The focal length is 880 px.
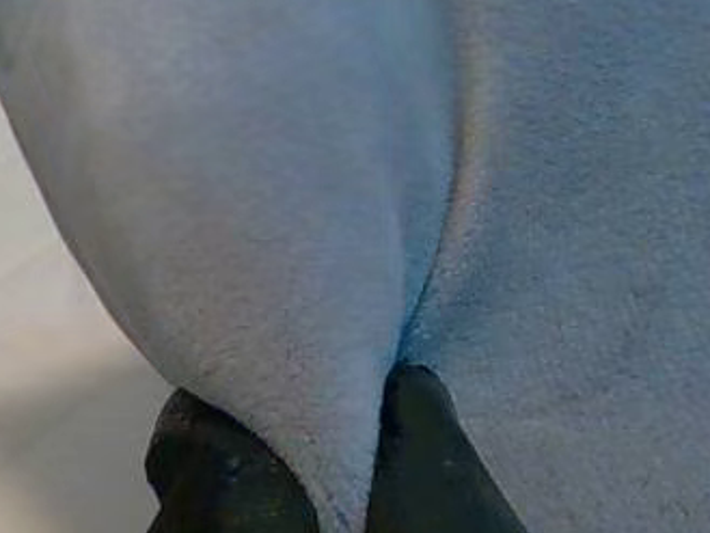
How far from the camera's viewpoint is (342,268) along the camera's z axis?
0.08 m

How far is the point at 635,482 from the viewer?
0.10m

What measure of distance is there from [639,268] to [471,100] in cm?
2.7

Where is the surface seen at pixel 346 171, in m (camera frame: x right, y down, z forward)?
(-0.001, -0.009, 0.088)

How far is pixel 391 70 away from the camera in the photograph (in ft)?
0.32

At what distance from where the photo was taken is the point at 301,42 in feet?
0.31

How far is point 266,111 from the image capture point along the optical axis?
8.8cm

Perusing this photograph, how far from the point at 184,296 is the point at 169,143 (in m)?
0.02

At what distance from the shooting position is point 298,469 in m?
0.07

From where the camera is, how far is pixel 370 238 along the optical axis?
3.41 inches

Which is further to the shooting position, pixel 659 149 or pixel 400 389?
pixel 659 149

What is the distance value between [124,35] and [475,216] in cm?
4.3

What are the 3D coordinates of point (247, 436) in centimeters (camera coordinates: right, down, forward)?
(-0.9, 1.4, 7.1)

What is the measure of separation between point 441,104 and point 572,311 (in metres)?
0.03

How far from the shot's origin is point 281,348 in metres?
0.08

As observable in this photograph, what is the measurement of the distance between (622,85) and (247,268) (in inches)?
2.16

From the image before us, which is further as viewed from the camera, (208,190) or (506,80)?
(506,80)

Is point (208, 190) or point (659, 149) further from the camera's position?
point (659, 149)

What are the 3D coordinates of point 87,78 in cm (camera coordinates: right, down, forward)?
(-2.9, -2.0, 9.5)

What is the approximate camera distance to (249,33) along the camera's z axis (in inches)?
3.61
